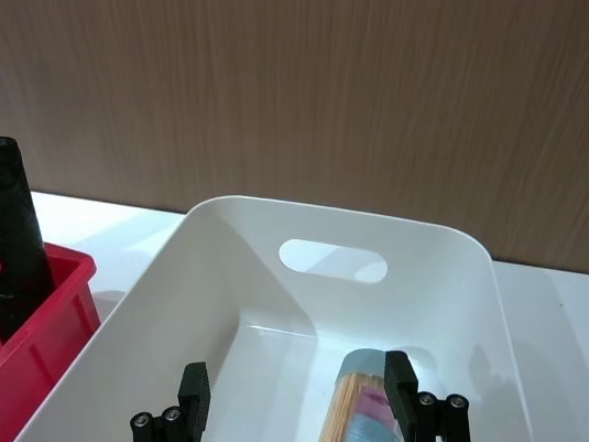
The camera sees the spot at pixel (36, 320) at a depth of 26.7 centimeters.
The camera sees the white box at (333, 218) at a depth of 30.1 centimeters.
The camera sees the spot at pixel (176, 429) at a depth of 13.4 centimeters.
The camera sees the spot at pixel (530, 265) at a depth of 44.2 centimeters.
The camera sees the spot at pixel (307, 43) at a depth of 35.9 centimeters.
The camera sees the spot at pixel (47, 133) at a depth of 46.8 centimeters.
